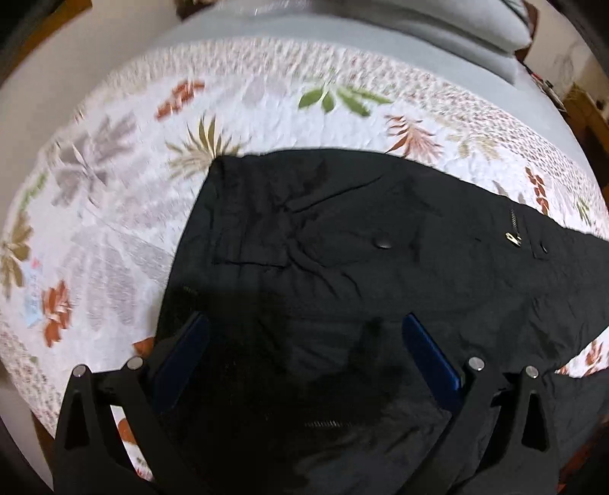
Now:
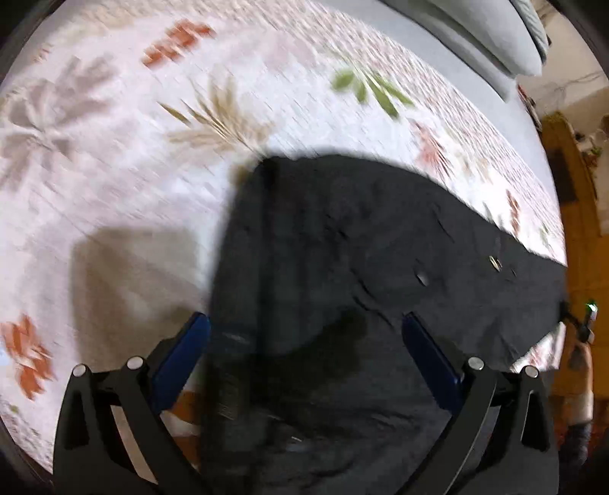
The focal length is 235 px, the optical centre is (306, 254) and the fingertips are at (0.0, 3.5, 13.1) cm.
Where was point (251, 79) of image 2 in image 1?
[231, 114]
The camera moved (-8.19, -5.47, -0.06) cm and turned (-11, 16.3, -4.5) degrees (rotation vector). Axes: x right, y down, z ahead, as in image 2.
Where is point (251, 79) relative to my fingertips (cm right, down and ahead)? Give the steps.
Match in image 1: (231, 114)
Lens distortion: too large to triangulate
Depth ≈ 16.6 cm
Right of the camera ≈ -5.0 cm
Down from the camera ≈ -16.0 cm
From the fingertips = (right, down, depth) - fingertips = (-5.0, -16.0, 16.6) - (0.0, 3.5, 13.1) = (-5.0, -19.5, 3.5) cm
Would closing now pinch that exact spot? no
